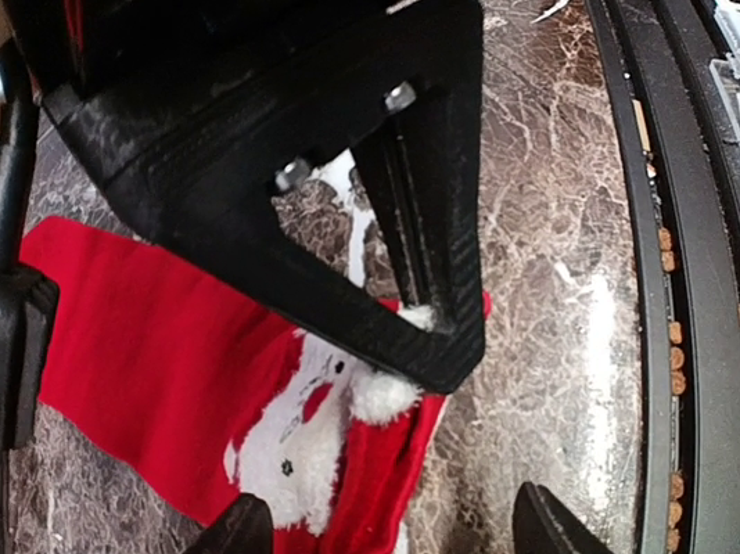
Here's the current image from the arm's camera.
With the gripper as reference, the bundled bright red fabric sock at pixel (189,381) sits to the left.
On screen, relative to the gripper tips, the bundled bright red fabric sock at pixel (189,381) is higher.
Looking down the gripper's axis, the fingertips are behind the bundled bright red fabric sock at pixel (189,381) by 57 millimeters.
